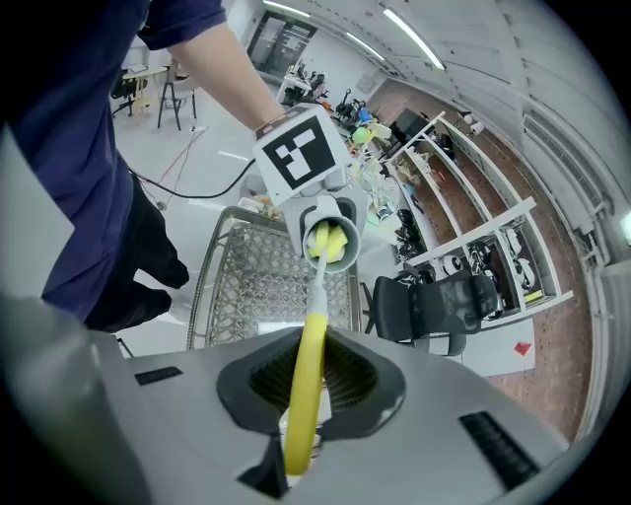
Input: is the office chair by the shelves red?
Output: No, it's black.
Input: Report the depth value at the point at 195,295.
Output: about 351 mm
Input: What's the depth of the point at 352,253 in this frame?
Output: about 209 mm
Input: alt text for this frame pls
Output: Fisheye wrist view of a cluttered lab with a tool held over a wire basket.
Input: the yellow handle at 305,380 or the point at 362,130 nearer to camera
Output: the yellow handle at 305,380
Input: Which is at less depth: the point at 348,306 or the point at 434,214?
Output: the point at 348,306
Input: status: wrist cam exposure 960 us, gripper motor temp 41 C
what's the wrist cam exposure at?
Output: Wrist cam exposure is 960 us.
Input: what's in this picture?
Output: A gripper holds a yellow-handled tool with its tip in a grey cup-shaped opening, next to a person in a dark blue top, with a metal basket, a black chair and white shelves behind.
